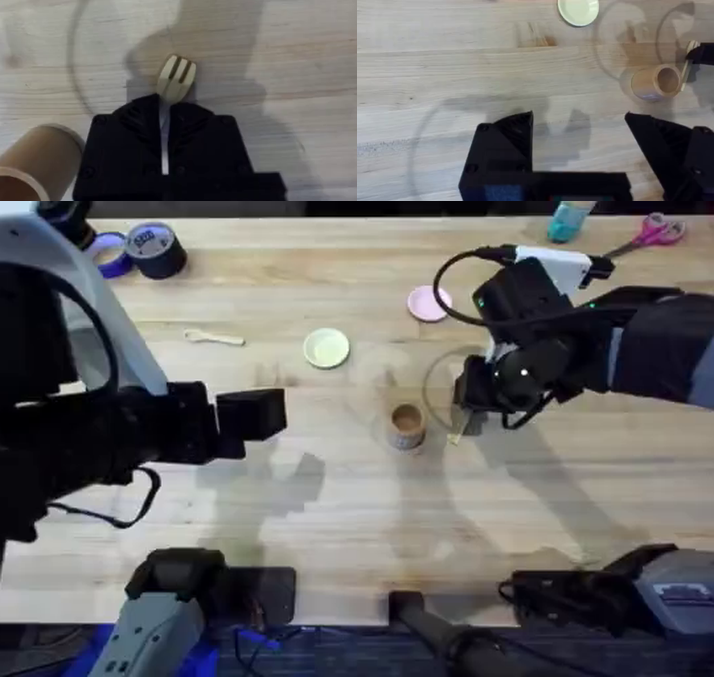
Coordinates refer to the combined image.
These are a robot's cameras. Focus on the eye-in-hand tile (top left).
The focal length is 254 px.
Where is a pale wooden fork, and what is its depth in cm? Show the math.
Location: (176, 77)
Edges: (160, 72), (190, 87)
Size in the image = sqrt((190 - 160)^2 + (87 - 72)^2) = 34 px
Real size ≈ 2.8 cm
Depth = focal length * real size / size in the image = 254 * 2.8 / 34 = 20.9 cm
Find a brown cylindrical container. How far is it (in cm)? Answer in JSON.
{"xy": [28, 168], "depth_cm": 17.5}
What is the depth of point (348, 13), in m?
0.176
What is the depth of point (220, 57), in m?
0.193
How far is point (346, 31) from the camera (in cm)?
18.1
